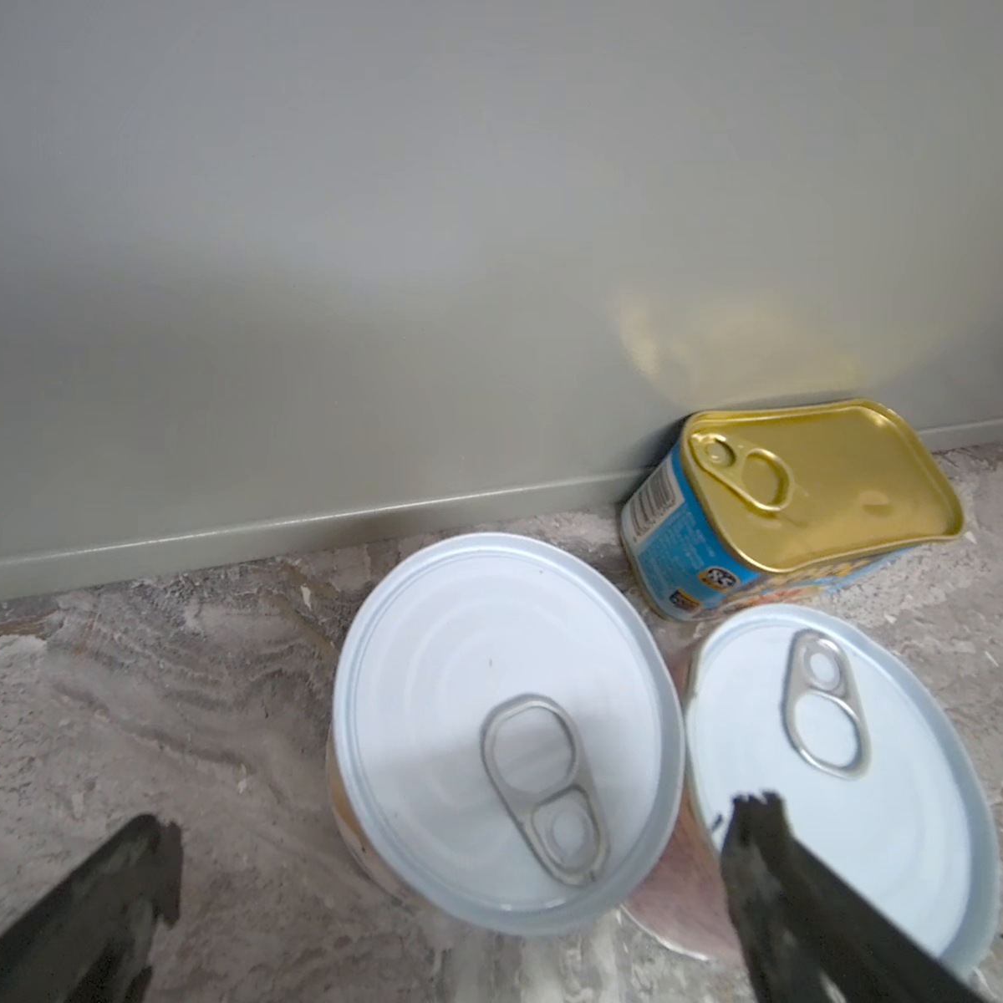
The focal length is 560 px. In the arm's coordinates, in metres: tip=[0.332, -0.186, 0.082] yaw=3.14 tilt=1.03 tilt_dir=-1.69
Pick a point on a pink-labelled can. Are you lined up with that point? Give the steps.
Pink-labelled can: pixel (837, 782)
Spot straight below the gripper: (424, 847)
Offset right in the picture: about 0.095 m
Offset up in the picture: about 0.012 m
Picture right, in the arm's axes = (cos(yaw), sin(yaw)) = (cos(3.14), sin(3.14)) = (-1.000, 0.002)
Picture up, in the arm's axes = (-sin(yaw), cos(yaw)) = (-0.002, -1.000)
Move = offset right * picture right + offset up * picture up = 0.095 * (-1.000, 0.002) + 0.012 * (-0.002, -1.000) = (-0.095, -0.012) m
Target = tip + move = (0.332, -0.186) + (-0.095, -0.012) = (0.237, -0.198) m
Length of the move = sqrt((-0.095)^2 + (-0.012)^2) = 0.096 m
Lined up (within 0.02 m)? 0.096 >= 0.02, so no
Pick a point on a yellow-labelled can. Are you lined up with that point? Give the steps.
Yellow-labelled can: pixel (503, 730)
Spot straight below the gripper: (424, 847)
Offset right in the picture: about 0.017 m
Offset up in the picture: about 0.020 m
Picture right, in the arm's axes = (cos(yaw), sin(yaw)) = (cos(3.14), sin(3.14)) = (-1.000, 0.002)
Picture up, in the arm's axes = (-sin(yaw), cos(yaw)) = (-0.002, -1.000)
Move = offset right * picture right + offset up * picture up = 0.017 * (-1.000, 0.002) + 0.020 * (-0.002, -1.000) = (-0.017, -0.020) m
Target = tip + move = (0.332, -0.186) + (-0.017, -0.020) = (0.315, -0.206) m
Length of the move = sqrt((-0.017)^2 + (-0.020)^2) = 0.026 m
Lined up (within 0.02 m)? 0.026 >= 0.02, so no
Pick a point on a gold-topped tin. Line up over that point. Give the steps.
Gold-topped tin: pixel (821, 486)
Spot straight below the gripper: (424, 847)
Offset right in the picture: about 0.135 m
Offset up in the picture: about 0.099 m
Picture right, in the arm's axes = (cos(yaw), sin(yaw)) = (cos(3.14), sin(3.14)) = (-1.000, 0.002)
Picture up, in the arm's axes = (-sin(yaw), cos(yaw)) = (-0.002, -1.000)
Move = offset right * picture right + offset up * picture up = 0.135 * (-1.000, 0.002) + 0.099 * (-0.002, -1.000) = (-0.135, -0.099) m
Target = tip + move = (0.332, -0.186) + (-0.135, -0.099) = (0.197, -0.285) m
Length of the move = sqrt((-0.135)^2 + (-0.099)^2) = 0.167 m
Lined up to begin with (within 0.02 m)? 0.167 >= 0.02, so no
